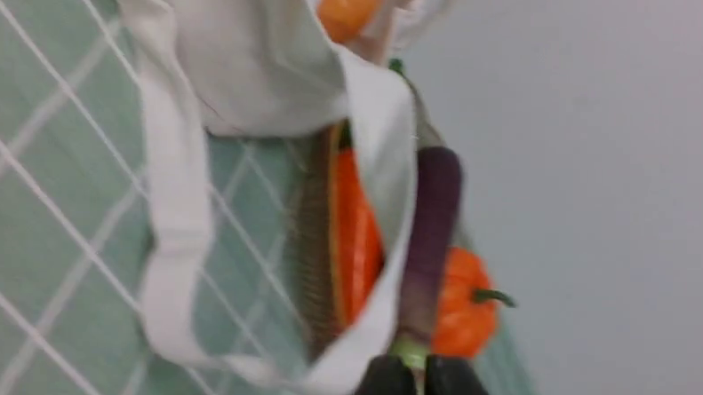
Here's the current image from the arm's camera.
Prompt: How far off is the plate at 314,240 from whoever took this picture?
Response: 43.0 cm.

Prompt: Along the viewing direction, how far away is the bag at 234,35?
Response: 32.4 cm.

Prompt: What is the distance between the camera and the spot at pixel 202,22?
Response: 32.6 cm.

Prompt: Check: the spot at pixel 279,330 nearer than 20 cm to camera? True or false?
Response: False.

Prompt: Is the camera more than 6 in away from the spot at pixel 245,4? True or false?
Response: True.

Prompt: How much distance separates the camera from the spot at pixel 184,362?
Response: 29.5 cm.

